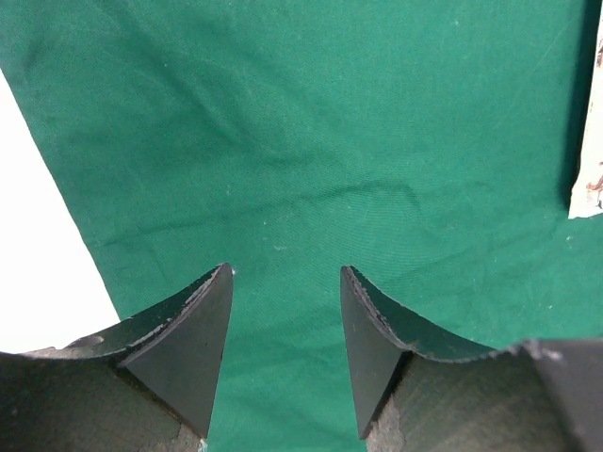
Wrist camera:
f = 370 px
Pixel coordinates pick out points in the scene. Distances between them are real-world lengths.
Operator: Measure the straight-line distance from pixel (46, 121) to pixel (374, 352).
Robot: Going straight from pixel (46, 121) to pixel (374, 352) covers 0.193 m.
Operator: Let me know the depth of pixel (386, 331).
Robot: In this image, the depth of pixel (386, 331) is roughly 0.080 m.
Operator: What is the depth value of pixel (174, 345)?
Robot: The range from the camera to pixel (174, 345) is 0.082 m.
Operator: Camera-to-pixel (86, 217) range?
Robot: Pixel (86, 217) lies at roughly 0.206 m from the camera.
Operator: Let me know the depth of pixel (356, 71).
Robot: In this image, the depth of pixel (356, 71) is roughly 0.231 m.
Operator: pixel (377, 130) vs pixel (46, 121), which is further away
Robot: Comparing pixel (46, 121) and pixel (377, 130), the more distant object is pixel (377, 130).
